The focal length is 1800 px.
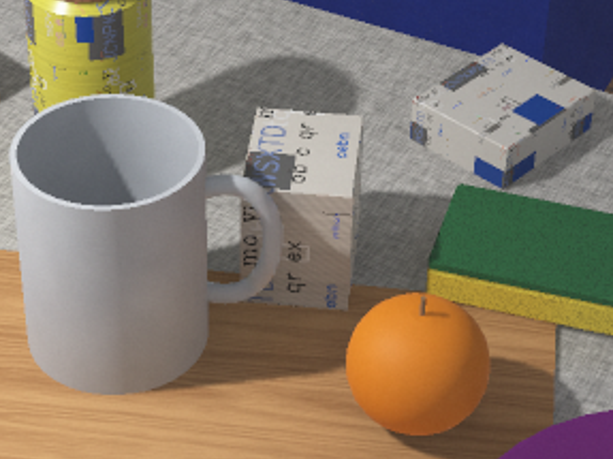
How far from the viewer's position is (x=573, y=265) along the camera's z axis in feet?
2.995

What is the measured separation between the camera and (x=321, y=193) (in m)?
0.875

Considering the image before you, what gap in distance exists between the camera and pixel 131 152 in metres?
0.885

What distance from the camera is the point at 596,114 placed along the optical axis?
1066mm
